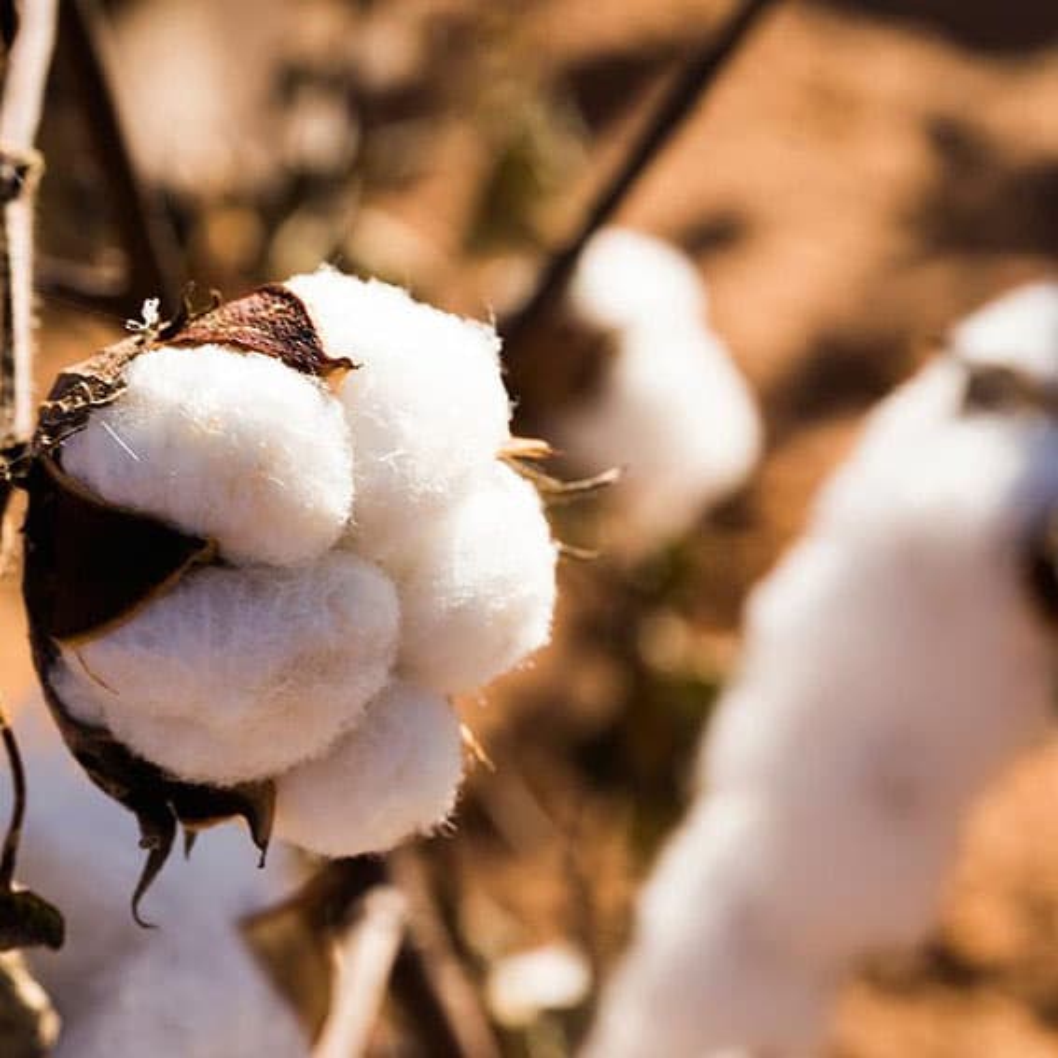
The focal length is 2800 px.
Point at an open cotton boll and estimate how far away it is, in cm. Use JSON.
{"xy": [127, 958], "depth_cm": 40.1}
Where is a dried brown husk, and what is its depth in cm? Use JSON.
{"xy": [137, 562], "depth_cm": 32.0}
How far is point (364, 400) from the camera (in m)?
0.331
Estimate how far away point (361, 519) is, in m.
0.332
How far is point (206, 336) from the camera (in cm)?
32.7
